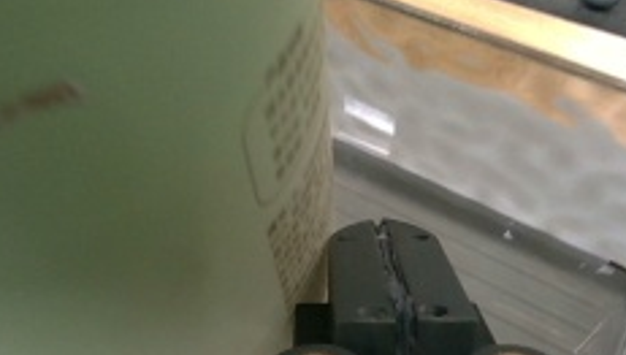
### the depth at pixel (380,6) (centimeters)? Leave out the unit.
18.3

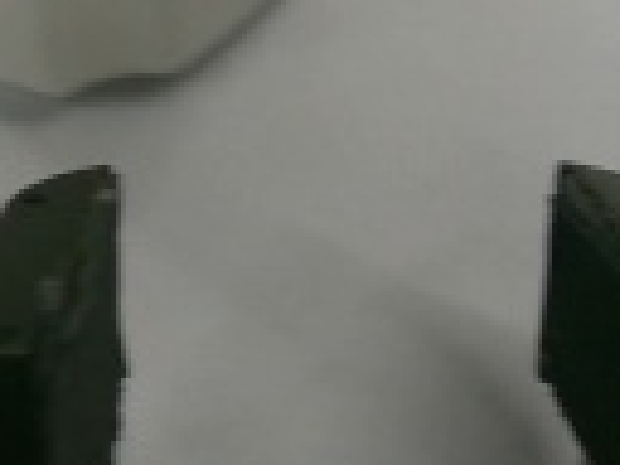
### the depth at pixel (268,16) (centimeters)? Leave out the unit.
14.4

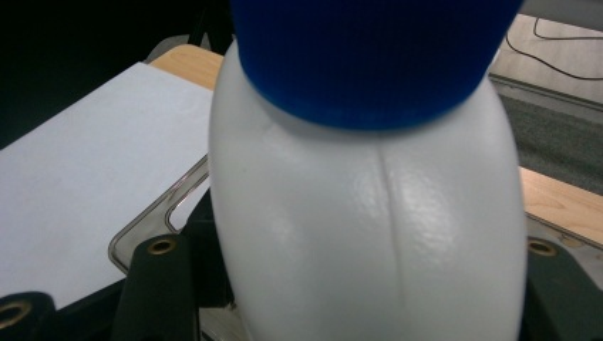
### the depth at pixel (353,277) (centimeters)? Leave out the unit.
5.8

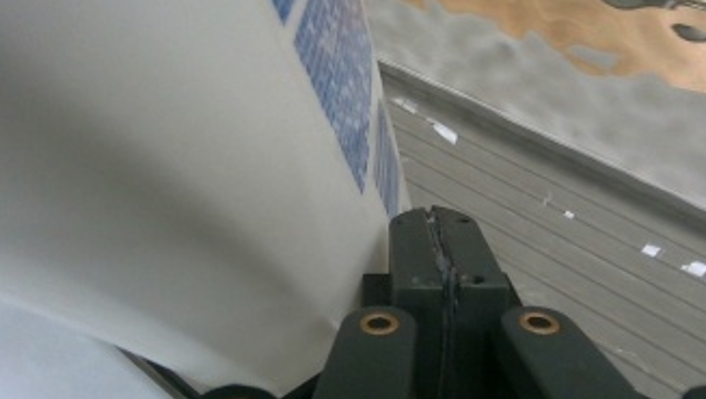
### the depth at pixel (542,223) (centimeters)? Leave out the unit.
17.4

